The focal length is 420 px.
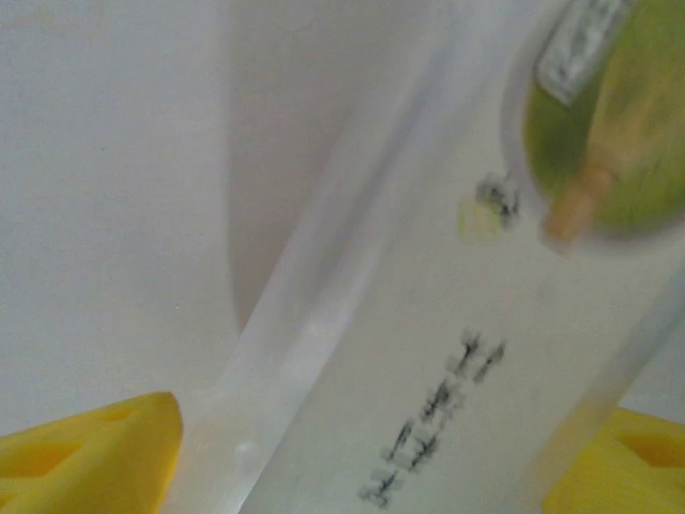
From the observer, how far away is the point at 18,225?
111 mm

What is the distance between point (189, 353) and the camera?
11.8cm

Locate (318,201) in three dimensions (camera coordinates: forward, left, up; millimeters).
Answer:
(107, 6, 14)

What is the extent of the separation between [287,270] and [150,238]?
0.037 meters

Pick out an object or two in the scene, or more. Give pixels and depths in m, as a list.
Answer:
- translucent whitish plastic bottle (428,354): 0.053 m

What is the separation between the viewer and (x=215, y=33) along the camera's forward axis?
3.86 inches

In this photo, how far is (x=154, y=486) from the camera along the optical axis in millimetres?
83

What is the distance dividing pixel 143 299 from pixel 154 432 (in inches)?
1.67

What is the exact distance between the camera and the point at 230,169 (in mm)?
106

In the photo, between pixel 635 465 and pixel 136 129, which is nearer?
pixel 635 465

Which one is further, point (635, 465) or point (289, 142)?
point (289, 142)

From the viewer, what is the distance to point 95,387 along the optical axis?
122 mm

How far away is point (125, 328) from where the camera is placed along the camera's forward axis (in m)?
0.117

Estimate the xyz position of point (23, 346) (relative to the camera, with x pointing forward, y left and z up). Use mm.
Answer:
(119, 92, -26)

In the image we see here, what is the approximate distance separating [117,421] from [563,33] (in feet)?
0.300

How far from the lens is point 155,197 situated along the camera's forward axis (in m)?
0.108

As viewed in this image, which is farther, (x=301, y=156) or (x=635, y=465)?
(x=301, y=156)

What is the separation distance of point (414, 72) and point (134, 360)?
0.353 ft
